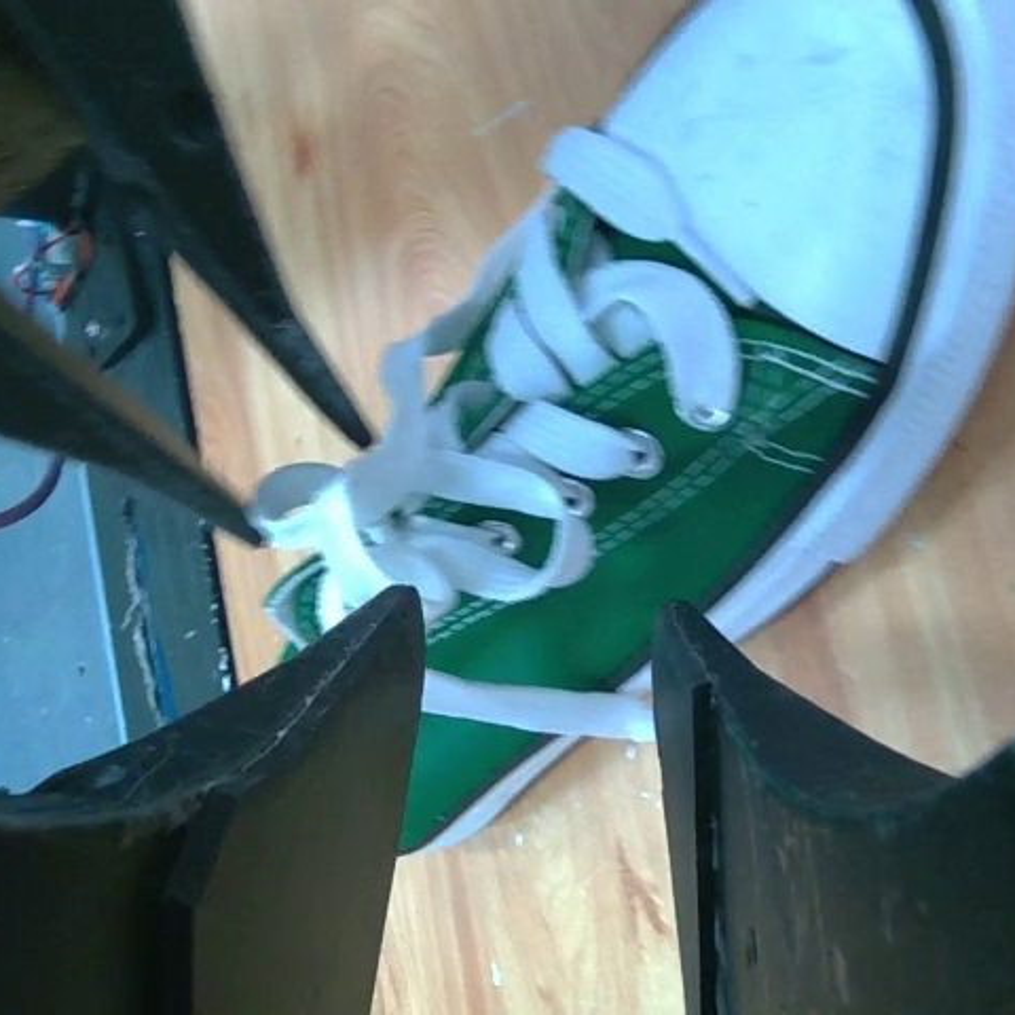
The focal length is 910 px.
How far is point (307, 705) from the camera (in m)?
0.10
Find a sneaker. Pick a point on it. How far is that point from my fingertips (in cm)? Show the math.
Where the fingertips would meet: pixel (533, 612), depth ~ 14.9 cm
Sneaker: pixel (720, 337), depth ~ 14.7 cm
Ahead = object depth - fingertip depth = 14.7 - 14.9 = -0.2 cm
Right of the fingertips ~ 3.0 cm
Down from the fingertips ~ -4.5 cm
Distance = sqrt(ahead**2 + right**2 + down**2) = sqrt((-0.2)**2 + 3.0**2 + (-4.5)**2) = 5.4 cm
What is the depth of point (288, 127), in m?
0.32
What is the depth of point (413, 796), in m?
0.22
